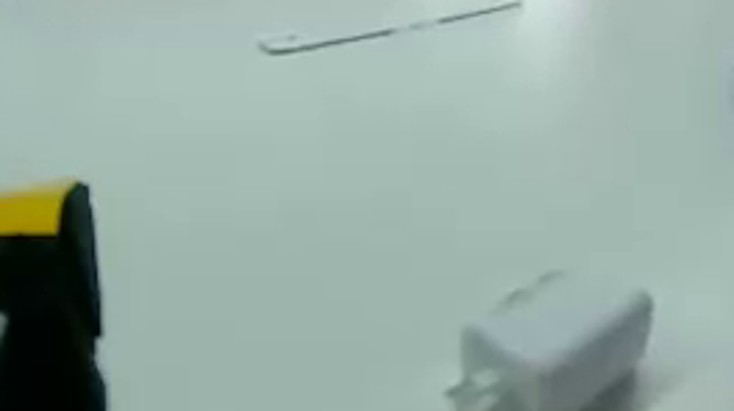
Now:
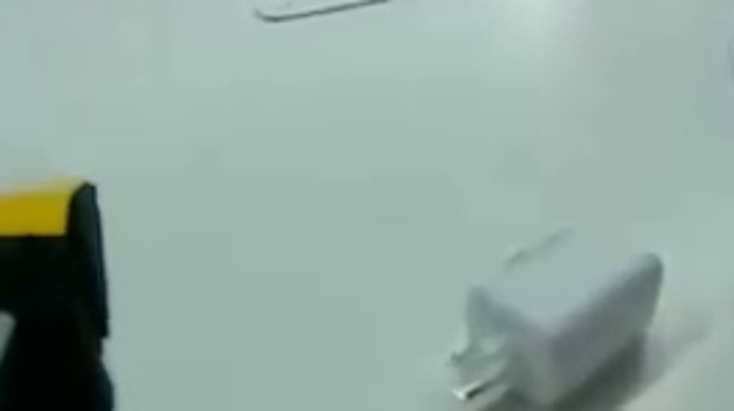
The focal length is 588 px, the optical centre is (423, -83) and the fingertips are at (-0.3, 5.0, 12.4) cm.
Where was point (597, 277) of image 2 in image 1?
[589, 314]
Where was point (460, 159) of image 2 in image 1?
[460, 194]
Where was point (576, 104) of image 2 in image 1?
[577, 137]
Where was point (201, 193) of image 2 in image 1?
[201, 220]
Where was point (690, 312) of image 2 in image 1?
[682, 346]
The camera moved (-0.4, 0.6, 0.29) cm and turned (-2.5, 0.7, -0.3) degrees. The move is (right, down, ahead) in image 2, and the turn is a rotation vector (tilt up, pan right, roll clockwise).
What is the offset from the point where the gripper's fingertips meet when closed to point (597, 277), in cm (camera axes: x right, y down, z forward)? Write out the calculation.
In image 1: (589, 314)
Lens distortion: too large to triangulate
Depth by eye ≈ 12.7 cm
Right of the camera ≈ 4.5 cm
Down from the camera ≈ 9.4 cm
Offset = (right, down, depth) - fingertips = (4.5, 9.4, 12.7) - (-0.3, 5.0, 12.4) = (4.8, 4.4, 0.3) cm
Between the fingers? no
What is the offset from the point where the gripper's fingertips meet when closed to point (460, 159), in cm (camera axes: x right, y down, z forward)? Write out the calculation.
In image 1: (460, 194)
Lens distortion: too large to triangulate
Depth by eye ≈ 27.1 cm
Right of the camera ≈ 1.8 cm
Down from the camera ≈ 11.9 cm
Offset = (right, down, depth) - fingertips = (1.8, 11.9, 27.1) - (-0.3, 5.0, 12.4) = (2.1, 6.9, 14.7) cm
Between the fingers? no
